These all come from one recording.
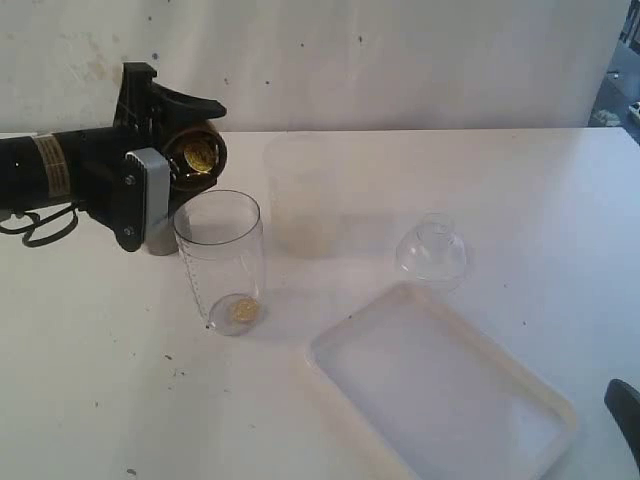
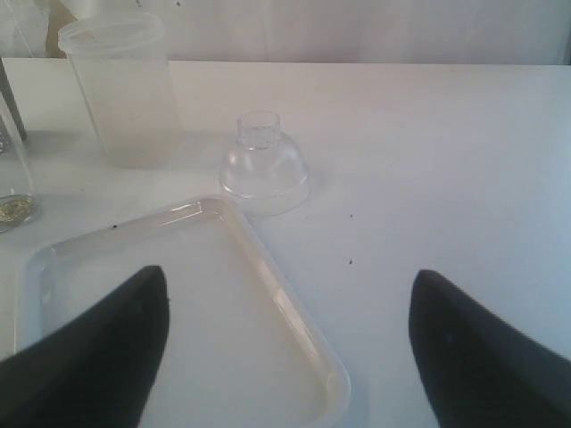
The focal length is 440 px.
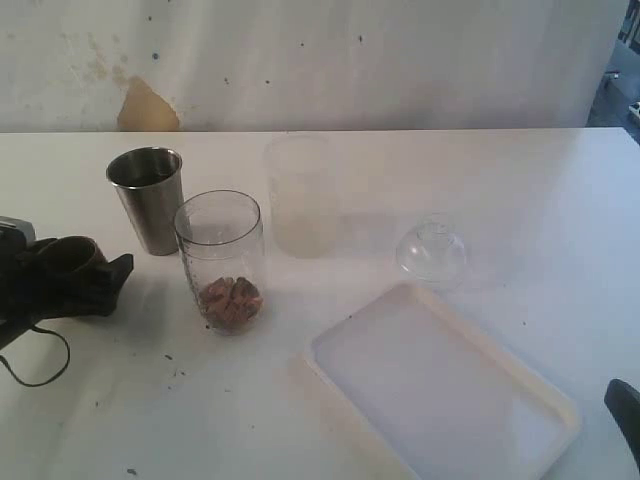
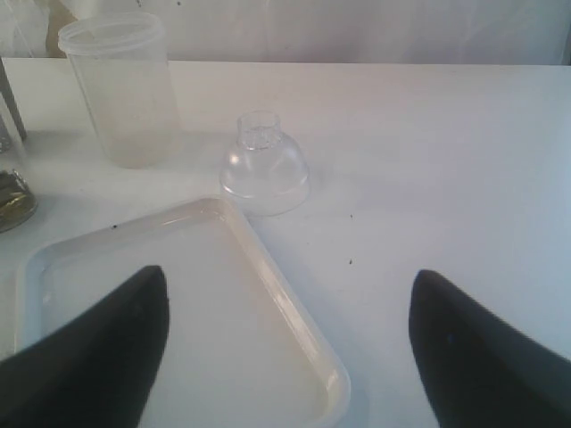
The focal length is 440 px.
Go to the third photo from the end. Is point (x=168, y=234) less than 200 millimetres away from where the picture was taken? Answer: No.
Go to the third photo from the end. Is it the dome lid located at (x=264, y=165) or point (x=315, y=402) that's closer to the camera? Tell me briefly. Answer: I'd say point (x=315, y=402).
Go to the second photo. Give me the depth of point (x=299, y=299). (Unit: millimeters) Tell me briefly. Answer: About 320 millimetres.
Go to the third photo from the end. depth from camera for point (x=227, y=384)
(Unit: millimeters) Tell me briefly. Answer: It's 268 millimetres away.
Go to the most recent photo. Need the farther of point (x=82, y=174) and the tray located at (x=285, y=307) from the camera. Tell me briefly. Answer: Point (x=82, y=174) is farther.
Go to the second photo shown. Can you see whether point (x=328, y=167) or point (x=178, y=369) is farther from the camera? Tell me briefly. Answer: point (x=328, y=167)
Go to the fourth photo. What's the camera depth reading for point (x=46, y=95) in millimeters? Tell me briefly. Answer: 681 millimetres, roughly.
